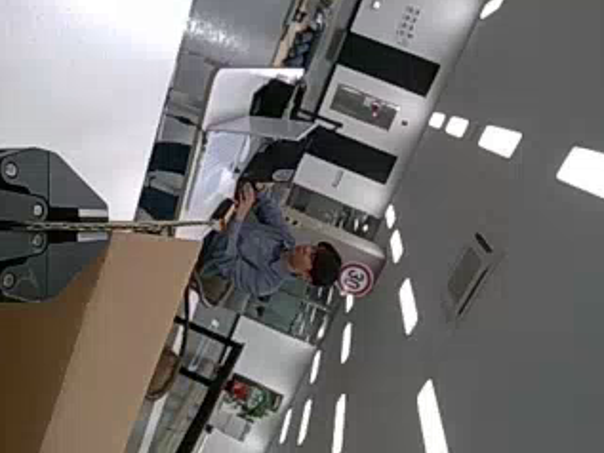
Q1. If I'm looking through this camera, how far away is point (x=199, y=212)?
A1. Point (x=199, y=212) sits about 1.27 meters away.

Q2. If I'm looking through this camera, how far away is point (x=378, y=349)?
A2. Point (x=378, y=349) sits about 6.35 meters away.

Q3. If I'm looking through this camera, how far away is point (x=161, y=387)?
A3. Point (x=161, y=387) sits about 1.64 meters away.

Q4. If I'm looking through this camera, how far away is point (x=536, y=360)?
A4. Point (x=536, y=360) sits about 2.79 meters away.

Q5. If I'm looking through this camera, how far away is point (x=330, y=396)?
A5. Point (x=330, y=396) sits about 8.07 meters away.

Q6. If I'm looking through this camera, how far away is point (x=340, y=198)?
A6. Point (x=340, y=198) sits about 11.15 meters away.

